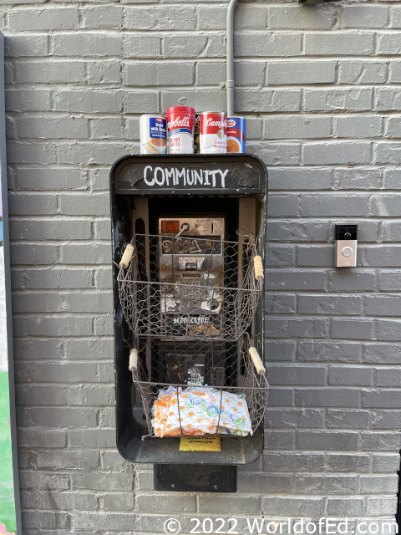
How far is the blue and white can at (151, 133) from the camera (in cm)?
135.4
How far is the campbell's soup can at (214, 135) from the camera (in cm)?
133.1
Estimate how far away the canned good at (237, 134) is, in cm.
140.2
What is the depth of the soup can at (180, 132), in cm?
134.4
